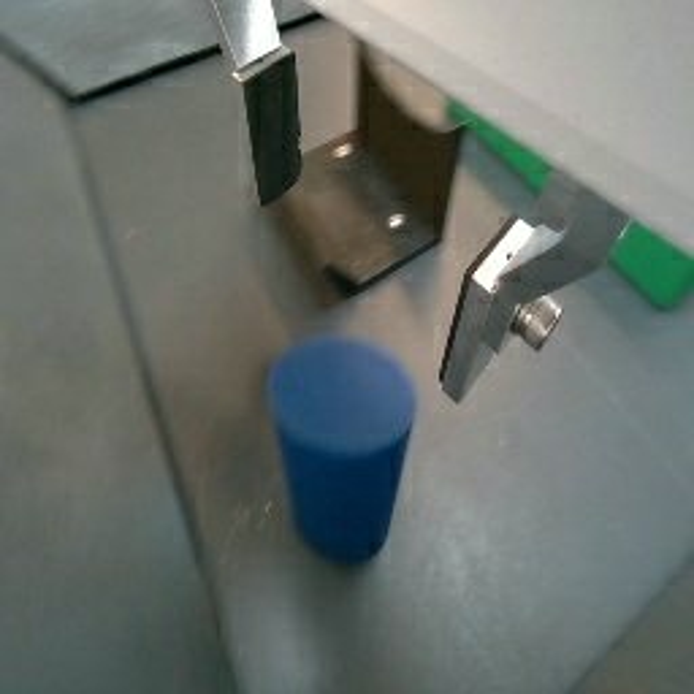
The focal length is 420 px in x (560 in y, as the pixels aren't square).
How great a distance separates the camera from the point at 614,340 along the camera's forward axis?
0.926 feet

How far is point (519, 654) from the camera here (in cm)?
20.1

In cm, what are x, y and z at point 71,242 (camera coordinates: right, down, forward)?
(-18.4, -5.4, 28.9)

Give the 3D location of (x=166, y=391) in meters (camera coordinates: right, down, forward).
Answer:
(-0.109, 0.021, 0.266)

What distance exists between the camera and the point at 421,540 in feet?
0.739

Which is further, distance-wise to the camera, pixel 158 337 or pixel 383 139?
pixel 383 139

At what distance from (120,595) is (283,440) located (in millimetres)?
94

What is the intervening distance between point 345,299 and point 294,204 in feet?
0.199

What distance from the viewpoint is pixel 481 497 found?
235 millimetres

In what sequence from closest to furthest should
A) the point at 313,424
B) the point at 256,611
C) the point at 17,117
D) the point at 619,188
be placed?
1. the point at 619,188
2. the point at 313,424
3. the point at 256,611
4. the point at 17,117

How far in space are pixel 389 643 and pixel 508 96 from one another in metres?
0.193

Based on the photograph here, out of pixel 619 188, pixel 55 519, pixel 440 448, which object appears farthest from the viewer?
pixel 440 448

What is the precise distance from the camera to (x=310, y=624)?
207 mm

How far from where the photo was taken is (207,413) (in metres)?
0.259

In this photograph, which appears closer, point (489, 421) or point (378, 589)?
point (378, 589)

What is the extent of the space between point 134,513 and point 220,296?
13.2 centimetres

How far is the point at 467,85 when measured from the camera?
0.075 metres

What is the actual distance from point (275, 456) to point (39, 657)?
12.5cm

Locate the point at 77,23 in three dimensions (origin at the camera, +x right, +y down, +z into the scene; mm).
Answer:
(-258, -239, 413)

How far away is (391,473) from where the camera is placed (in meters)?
0.160

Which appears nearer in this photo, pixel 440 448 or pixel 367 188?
pixel 440 448

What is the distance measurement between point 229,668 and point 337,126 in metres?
0.334

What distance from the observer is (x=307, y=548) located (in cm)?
22.3
